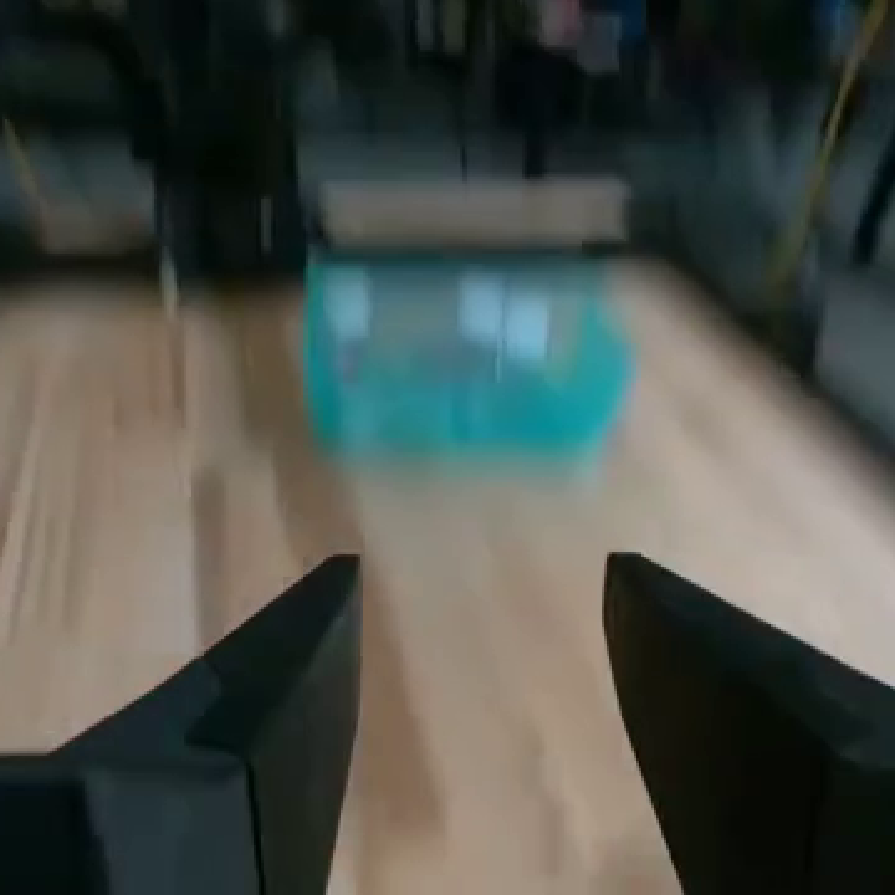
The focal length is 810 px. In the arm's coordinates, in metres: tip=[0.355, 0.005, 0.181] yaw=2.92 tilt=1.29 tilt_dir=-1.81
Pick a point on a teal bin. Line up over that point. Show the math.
Teal bin: pixel (466, 349)
Where the gripper would land: below the image
Gap right in the image ≈ 0.023 m
Gap up in the image ≈ 0.317 m
Image right, in the arm's axes = (cos(yaw), sin(yaw)) = (cos(2.92), sin(2.92)) = (-0.976, 0.220)
Image up, in the arm's axes = (-sin(yaw), cos(yaw)) = (-0.220, -0.976)
Move = gap right × image right + gap up × image up = 0.023 × (-0.976, 0.220) + 0.317 × (-0.220, -0.976) = (-0.092, -0.304) m
New position = tip + move = (0.355, 0.005) + (-0.092, -0.304) = (0.263, -0.299) m
Length of the move = √((-0.092)² + (-0.304)²) = 0.318 m
Lined up before moving (within 0.02 m)? 0.318 ≥ 0.02, so no
